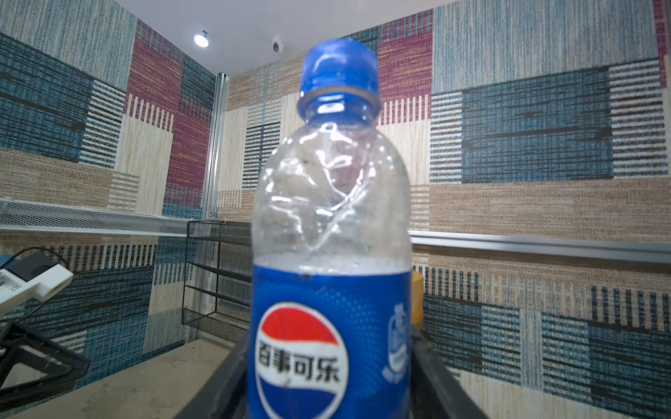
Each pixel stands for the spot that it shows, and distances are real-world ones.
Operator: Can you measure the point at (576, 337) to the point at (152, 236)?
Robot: 1.085 m
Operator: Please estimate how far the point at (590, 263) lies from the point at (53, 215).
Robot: 1.116 m
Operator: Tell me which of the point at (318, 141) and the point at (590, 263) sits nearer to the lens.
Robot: the point at (318, 141)
